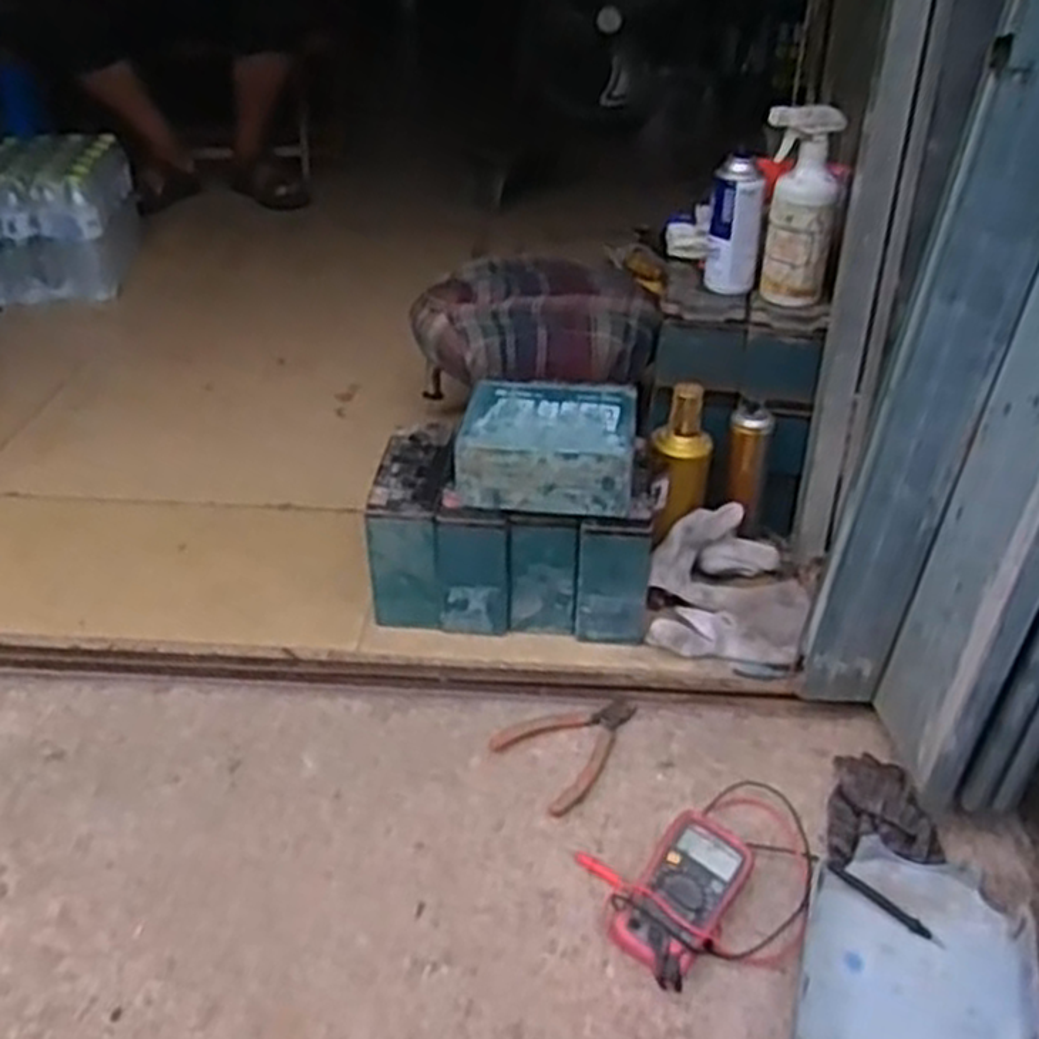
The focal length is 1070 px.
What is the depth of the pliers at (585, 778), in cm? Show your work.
Edges: (489, 750), (636, 708)
Actual size parallel to the image plane ≈ 15.2 cm
Apparent size = √((636 − 489)² + (750 − 708)²) = 153 px
Distance = focal length × actual size ÷ apparent size = 1070 × 15.2 ÷ 153 = 106.3 cm
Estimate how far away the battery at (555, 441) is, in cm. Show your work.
Edges: (453, 451), (635, 451)
Actual size parallel to the image plane ≈ 19.4 cm
Apparent size = 635 − 453 = 182 px
Distance = focal length × actual size ÷ apparent size = 1070 × 19.4 ÷ 182 = 114.1 cm
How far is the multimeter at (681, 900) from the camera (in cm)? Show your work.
Edges: (723, 827), (635, 958)
Actual size parallel to the image plane ≈ 13.7 cm
Apparent size = √((723 − 635)² + (958 − 827)²) = 158 px
Distance = focal length × actual size ÷ apparent size = 1070 × 13.7 ÷ 158 = 92.8 cm
